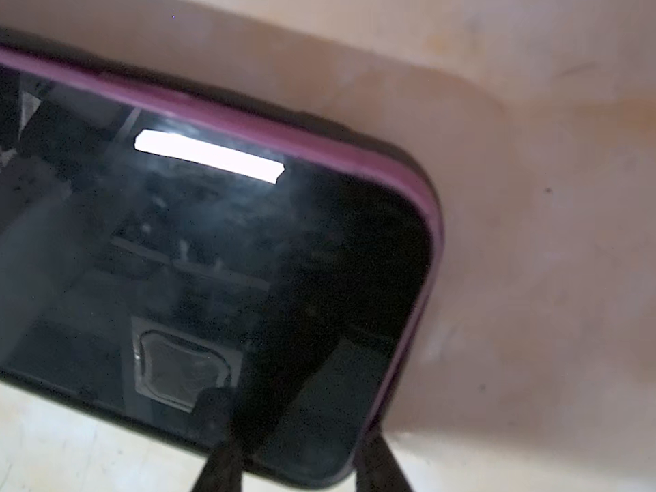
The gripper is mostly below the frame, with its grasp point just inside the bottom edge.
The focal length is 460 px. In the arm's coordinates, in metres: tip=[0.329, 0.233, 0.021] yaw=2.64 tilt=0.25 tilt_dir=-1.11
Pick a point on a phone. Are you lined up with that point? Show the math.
Phone: pixel (141, 243)
Spot straight below the gripper: (298, 455)
Gap right in the image ~ -0.028 m
Gap up in the image ~ 0.047 m
Image right, in the arm's axes = (cos(yaw), sin(yaw)) = (cos(2.64), sin(2.64)) = (-0.877, 0.481)
Image up, in the arm's axes = (-sin(yaw), cos(yaw)) = (-0.481, -0.877)
Move = gap right * image right + gap up * image up = -0.028 * (-0.877, 0.481) + 0.047 * (-0.481, -0.877) = (0.002, -0.055) m
New position = tip + move = (0.329, 0.233) + (0.002, -0.055) = (0.331, 0.178) m
Length of the move = sqrt(0.002**2 + (-0.055)**2) = 0.055 m
Lined up (within 0.02 m)? 0.055 >= 0.02, so no
